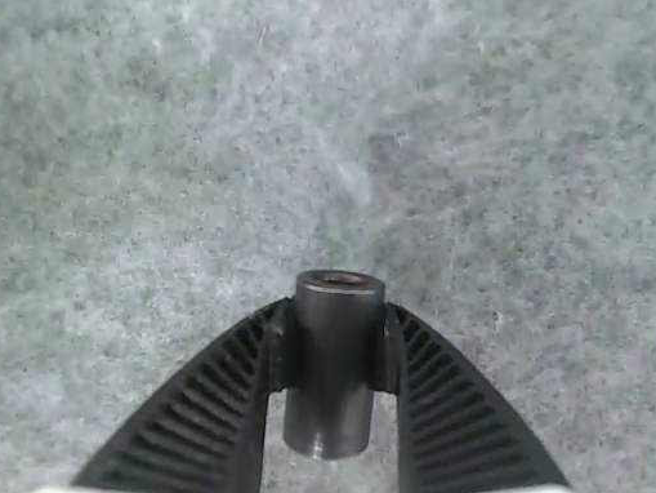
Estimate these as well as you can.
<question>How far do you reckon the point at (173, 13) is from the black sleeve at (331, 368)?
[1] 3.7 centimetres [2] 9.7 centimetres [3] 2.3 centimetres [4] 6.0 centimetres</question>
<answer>2</answer>
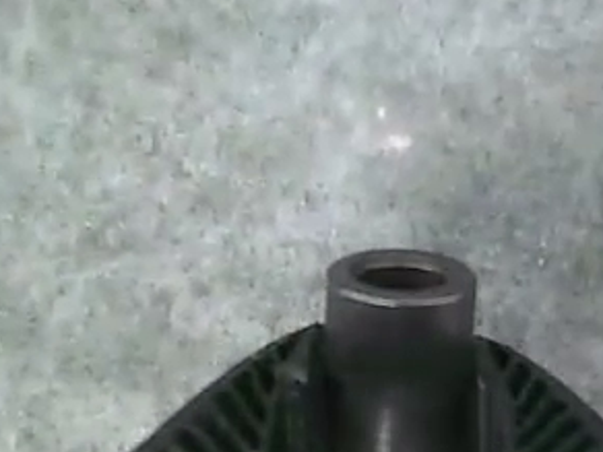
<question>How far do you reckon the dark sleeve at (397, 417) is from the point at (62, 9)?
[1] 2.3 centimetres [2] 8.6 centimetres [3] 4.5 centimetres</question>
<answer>2</answer>
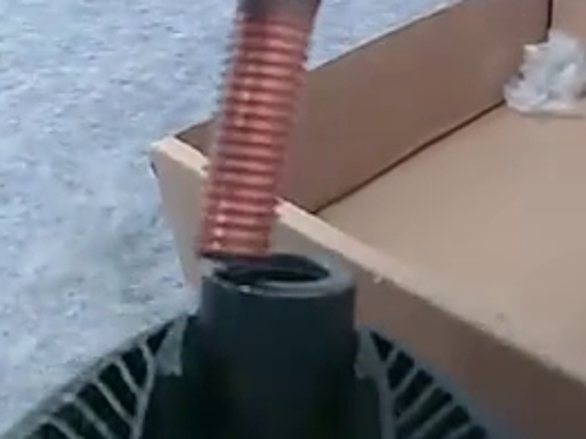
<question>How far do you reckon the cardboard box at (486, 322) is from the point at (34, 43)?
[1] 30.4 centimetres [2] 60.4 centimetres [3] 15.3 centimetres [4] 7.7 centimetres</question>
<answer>1</answer>
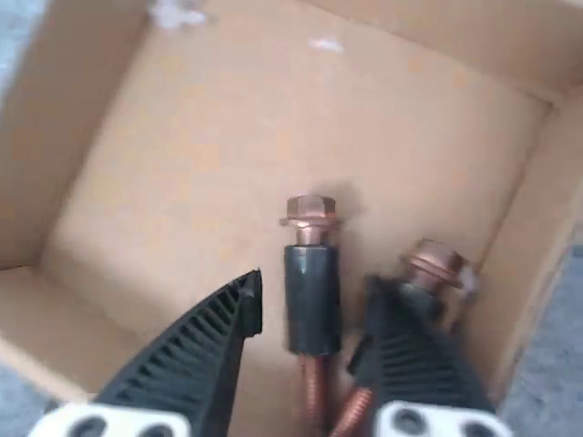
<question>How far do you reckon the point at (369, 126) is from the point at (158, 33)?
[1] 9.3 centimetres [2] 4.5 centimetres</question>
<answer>1</answer>
